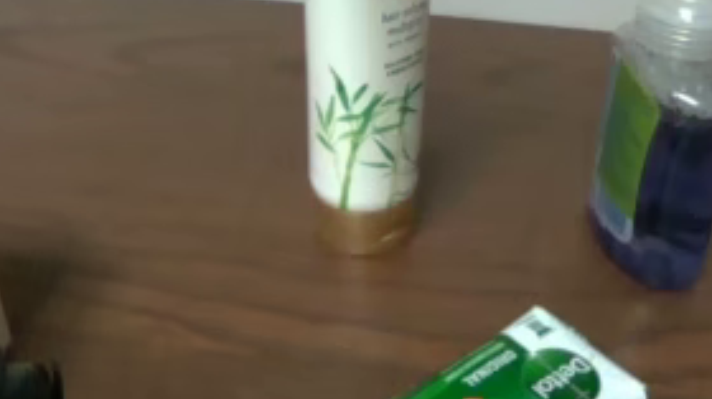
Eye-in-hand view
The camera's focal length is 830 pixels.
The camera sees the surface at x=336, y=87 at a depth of 33.8 cm.
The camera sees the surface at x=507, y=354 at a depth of 29.4 cm.
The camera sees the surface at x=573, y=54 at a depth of 56.1 cm.
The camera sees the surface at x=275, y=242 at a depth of 39.3 cm.
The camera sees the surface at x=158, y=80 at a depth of 52.4 cm.
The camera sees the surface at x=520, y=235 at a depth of 39.7 cm.
